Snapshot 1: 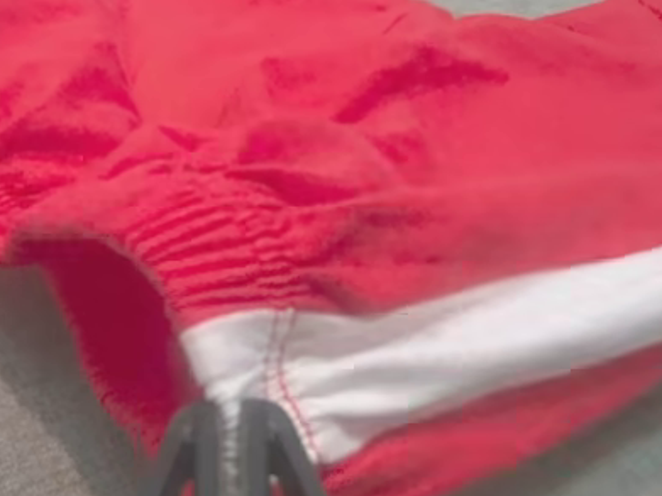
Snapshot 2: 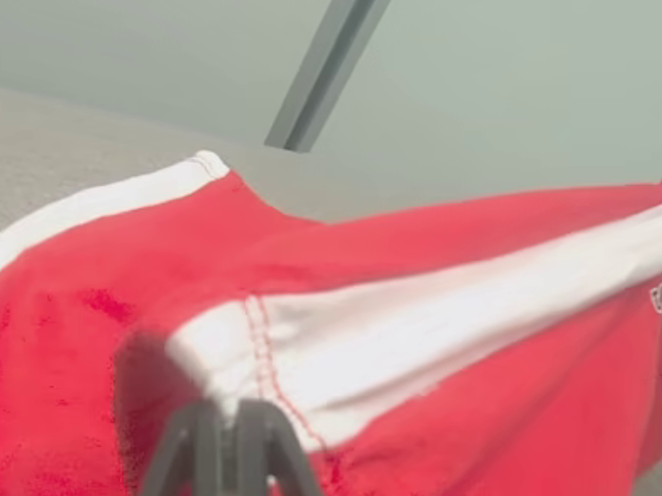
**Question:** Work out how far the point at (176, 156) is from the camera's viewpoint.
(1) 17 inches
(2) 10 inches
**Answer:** 1

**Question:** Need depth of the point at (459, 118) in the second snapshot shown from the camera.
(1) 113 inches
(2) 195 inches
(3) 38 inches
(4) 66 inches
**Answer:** 3

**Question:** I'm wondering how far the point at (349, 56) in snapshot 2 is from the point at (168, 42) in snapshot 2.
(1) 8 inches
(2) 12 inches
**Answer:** 1

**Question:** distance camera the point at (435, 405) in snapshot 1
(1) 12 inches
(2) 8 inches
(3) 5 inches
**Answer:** 3

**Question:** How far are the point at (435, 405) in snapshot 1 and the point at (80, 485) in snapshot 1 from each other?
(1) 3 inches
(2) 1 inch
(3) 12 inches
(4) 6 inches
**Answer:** 1

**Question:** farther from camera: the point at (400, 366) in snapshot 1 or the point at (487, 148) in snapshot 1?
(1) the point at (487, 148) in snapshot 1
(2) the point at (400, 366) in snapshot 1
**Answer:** 1

